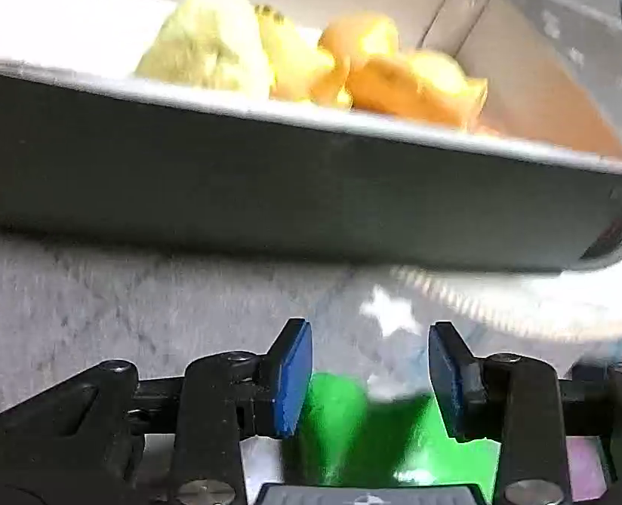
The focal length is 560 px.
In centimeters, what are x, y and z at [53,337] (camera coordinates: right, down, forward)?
(-8.3, 2.9, 16.6)

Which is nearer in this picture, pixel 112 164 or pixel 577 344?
pixel 112 164

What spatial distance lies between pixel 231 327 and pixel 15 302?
7.5 centimetres

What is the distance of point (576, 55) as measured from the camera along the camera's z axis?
1.662 ft

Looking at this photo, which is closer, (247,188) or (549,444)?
(549,444)

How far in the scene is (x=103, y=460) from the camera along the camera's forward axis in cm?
7.0

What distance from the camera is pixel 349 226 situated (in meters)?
0.206

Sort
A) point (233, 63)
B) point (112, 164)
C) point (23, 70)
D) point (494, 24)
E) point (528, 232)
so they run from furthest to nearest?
point (494, 24), point (528, 232), point (233, 63), point (112, 164), point (23, 70)

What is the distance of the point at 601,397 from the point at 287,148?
0.114 m

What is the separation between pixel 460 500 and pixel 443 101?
213mm

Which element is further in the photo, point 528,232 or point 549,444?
point 528,232

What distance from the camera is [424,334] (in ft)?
0.702

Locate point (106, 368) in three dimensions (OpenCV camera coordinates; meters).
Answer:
(-0.038, 0.022, 0.097)

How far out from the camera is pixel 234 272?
206 mm

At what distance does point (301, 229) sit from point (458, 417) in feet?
0.371

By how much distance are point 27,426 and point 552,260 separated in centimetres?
24.2

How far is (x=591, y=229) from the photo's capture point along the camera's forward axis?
9.49 inches

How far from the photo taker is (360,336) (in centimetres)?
20.5

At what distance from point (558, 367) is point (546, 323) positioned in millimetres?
25

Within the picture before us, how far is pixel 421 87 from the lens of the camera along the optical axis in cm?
24.7

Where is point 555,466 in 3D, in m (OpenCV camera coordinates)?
(0.032, 0.030, 0.067)

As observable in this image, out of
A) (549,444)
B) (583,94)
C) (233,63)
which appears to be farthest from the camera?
(583,94)

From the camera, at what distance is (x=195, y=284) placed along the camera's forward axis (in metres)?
0.198
